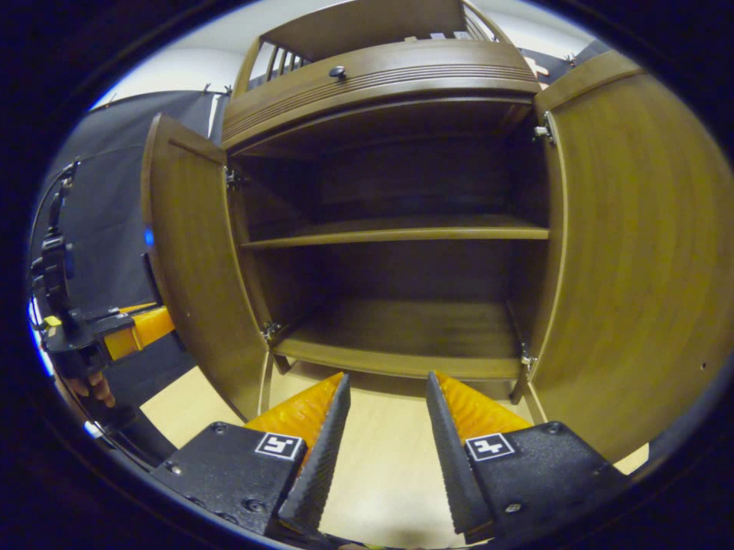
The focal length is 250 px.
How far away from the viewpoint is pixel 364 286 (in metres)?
0.716

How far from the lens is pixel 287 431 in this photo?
0.249 feet

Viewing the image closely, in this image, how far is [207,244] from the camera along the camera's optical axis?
33.3 cm

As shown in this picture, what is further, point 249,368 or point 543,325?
point 249,368

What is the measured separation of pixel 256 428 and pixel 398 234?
285 mm

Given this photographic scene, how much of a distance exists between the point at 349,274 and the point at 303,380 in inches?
14.16

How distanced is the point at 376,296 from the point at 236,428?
0.656 meters

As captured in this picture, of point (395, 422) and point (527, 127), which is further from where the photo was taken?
point (395, 422)

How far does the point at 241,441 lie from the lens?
5.8 centimetres

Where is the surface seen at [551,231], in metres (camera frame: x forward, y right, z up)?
(0.244, 0.234, 0.066)

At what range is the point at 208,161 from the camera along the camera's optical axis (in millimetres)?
307

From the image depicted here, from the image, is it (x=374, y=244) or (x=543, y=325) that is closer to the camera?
(x=543, y=325)

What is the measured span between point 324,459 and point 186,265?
13.50 inches

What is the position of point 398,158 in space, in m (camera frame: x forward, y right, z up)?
(0.522, 0.070, 0.317)

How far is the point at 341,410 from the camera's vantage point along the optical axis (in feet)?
0.350

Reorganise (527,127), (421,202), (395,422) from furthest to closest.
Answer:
(421,202), (395,422), (527,127)

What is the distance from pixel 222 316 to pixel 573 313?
0.498 meters

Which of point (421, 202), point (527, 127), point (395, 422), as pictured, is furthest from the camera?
point (421, 202)

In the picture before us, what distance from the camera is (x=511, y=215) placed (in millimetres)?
404

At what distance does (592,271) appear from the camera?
0.164 metres

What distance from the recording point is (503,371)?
1.155ft

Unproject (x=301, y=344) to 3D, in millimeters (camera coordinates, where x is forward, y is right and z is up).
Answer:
(507, -146, -171)

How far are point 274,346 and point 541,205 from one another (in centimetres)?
58.1
